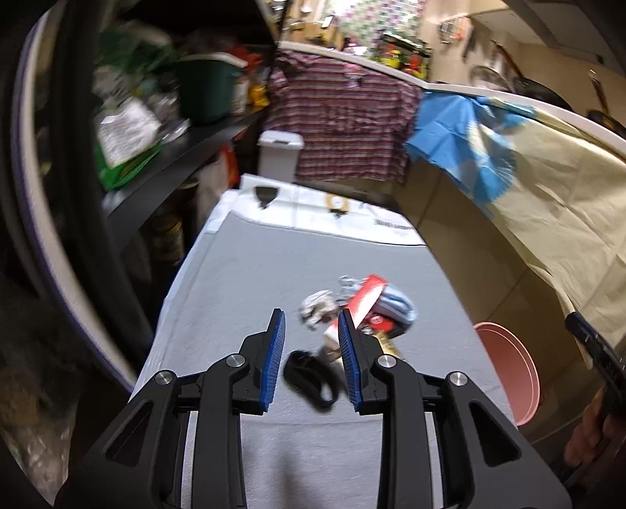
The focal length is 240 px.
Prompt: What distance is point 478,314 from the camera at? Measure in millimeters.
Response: 641 millimeters.

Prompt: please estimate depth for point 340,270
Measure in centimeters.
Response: 39.2 centimeters.

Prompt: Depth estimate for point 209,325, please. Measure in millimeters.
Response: 252 millimeters.

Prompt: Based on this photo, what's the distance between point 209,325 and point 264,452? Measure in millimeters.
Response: 154 millimeters.

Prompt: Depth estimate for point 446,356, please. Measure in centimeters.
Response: 28.4 centimeters.

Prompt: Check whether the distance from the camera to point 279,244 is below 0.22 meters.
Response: No.

